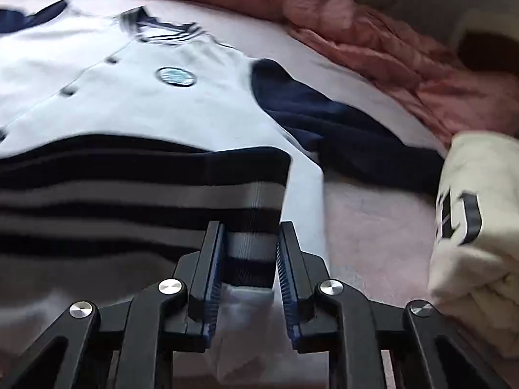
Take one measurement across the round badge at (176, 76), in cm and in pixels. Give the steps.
Actual size ≈ 5.9 cm
Edges: (155, 74), (196, 79)
Size in the image = √((196 − 155)² + (79 − 74)²) = 41 px
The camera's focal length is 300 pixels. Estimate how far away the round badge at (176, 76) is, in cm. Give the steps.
Depth = focal length × actual size ÷ size in the image = 300 × 5.9 ÷ 41 = 43.2 cm
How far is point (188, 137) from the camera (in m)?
0.290
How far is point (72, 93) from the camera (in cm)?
28.5
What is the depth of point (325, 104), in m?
0.481
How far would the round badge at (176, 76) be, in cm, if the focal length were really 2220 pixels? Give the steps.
Depth = focal length × actual size ÷ size in the image = 2220 × 5.9 ÷ 41 = 319.5 cm
